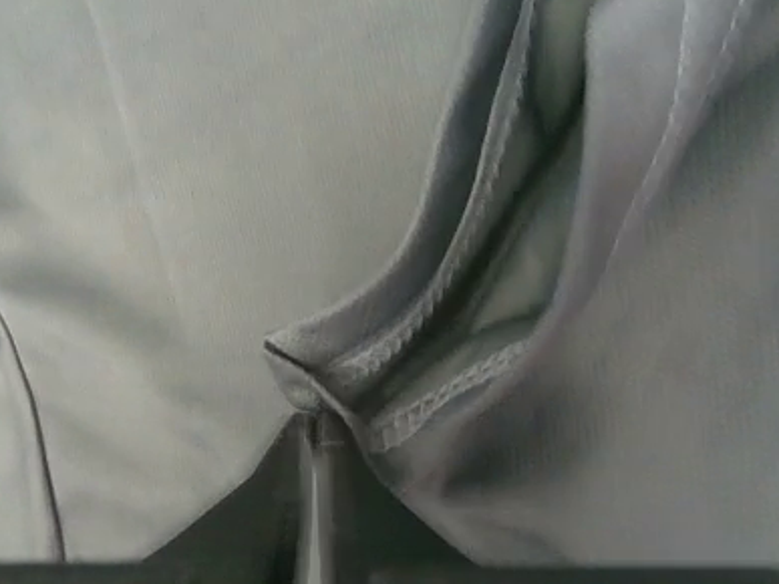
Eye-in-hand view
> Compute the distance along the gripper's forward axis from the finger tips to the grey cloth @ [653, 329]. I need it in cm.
1.1
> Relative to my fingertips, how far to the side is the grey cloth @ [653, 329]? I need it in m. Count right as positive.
0.062
